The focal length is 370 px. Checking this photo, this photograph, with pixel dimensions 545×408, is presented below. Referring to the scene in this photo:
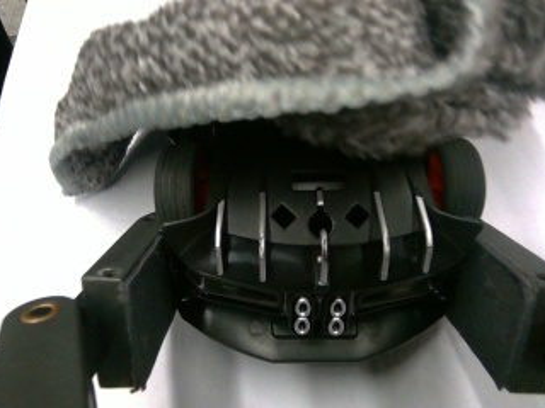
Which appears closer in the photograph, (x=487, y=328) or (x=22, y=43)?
(x=487, y=328)

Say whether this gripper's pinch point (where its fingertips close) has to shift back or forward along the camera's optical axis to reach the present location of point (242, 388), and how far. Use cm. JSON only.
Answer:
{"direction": "back", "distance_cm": 2.1}

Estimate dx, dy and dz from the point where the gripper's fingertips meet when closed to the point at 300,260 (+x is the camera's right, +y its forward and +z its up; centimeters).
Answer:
(-0.3, -4.6, -0.2)

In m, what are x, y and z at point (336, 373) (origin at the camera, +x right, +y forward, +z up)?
(0.016, 0.092, -0.042)

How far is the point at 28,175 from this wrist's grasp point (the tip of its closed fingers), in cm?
9.6

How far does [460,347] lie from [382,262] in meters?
0.047

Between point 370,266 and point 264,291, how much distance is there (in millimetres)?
19

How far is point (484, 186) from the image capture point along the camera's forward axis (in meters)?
0.070

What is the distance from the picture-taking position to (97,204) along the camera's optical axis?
0.391ft

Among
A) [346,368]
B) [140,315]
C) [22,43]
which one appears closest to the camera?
[140,315]

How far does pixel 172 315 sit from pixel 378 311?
0.137ft

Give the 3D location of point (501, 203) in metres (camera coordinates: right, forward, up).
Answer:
(0.068, 0.110, 0.000)

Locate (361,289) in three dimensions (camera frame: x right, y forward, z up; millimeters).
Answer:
(16, 65, -15)

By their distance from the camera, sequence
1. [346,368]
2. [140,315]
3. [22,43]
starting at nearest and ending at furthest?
[140,315]
[346,368]
[22,43]

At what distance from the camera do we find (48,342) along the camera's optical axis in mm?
47

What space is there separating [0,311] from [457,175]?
12.4 centimetres

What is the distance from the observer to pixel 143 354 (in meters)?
0.063

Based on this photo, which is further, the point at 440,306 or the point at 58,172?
the point at 58,172

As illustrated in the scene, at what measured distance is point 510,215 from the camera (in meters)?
0.108

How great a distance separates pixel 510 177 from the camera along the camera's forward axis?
4.48 inches

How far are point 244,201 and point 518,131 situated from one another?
0.340 ft

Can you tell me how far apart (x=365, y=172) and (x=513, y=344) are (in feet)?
0.120

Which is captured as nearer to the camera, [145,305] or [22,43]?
[145,305]

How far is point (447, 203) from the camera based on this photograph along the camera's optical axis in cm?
7.0

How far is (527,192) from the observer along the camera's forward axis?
4.36 inches

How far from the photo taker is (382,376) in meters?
0.091

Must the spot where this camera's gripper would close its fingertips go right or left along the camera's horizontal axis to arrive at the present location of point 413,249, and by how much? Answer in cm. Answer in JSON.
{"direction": "right", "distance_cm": 1.7}
